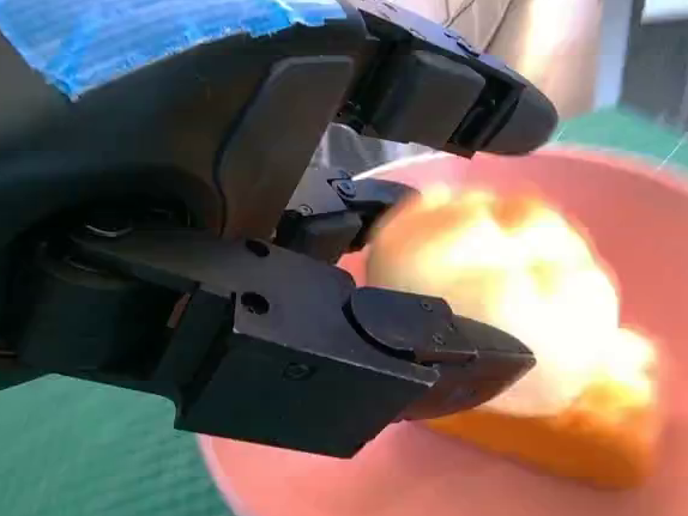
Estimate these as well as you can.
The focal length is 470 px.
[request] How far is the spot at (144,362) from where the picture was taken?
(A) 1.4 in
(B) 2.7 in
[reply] (B)
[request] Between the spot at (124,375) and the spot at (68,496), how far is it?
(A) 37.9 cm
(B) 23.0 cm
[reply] (B)
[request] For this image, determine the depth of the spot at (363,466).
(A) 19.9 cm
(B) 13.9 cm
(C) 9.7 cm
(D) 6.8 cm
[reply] (A)
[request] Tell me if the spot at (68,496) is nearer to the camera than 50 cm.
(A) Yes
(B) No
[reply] (A)
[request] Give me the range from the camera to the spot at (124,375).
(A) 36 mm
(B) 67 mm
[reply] (B)
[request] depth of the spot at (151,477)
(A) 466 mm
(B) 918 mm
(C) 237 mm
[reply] (C)
